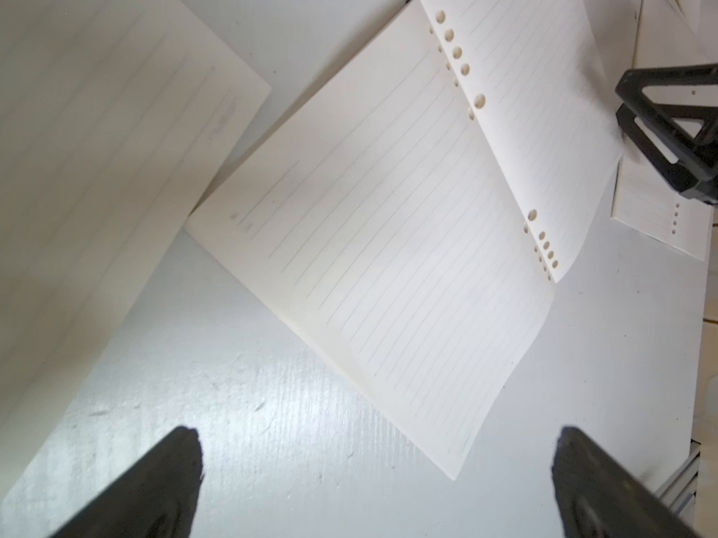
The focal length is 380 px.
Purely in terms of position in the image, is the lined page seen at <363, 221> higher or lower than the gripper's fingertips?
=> Higher.
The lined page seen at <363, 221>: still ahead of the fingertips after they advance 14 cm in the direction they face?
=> No.
